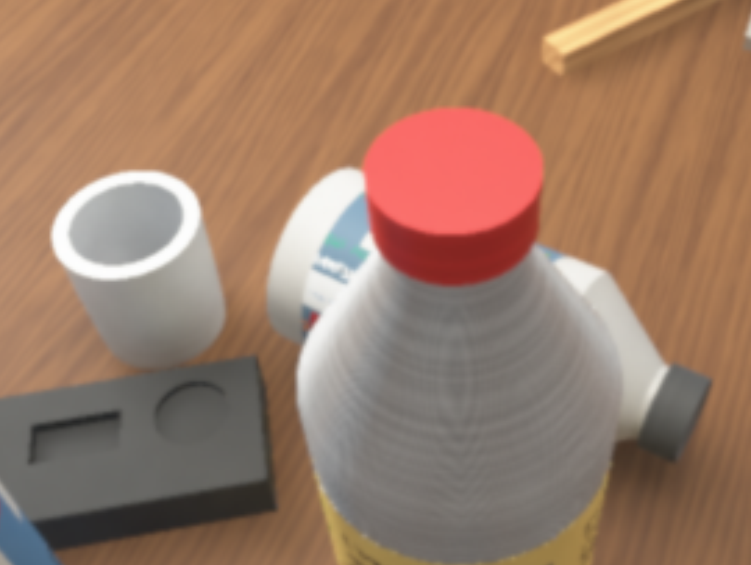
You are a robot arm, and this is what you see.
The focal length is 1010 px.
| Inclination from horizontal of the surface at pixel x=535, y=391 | 61° |
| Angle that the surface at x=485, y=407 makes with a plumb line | 29° |
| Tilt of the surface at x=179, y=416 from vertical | 89° |
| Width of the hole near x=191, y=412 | 2.6 cm |
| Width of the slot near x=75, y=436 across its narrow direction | 1.6 cm |
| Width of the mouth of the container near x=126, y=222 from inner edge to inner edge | 4.1 cm |
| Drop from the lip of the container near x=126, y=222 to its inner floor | 5.2 cm |
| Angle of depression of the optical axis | 50° |
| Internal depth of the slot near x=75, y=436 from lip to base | 0.5 cm |
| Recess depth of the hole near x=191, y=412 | 0.3 cm |
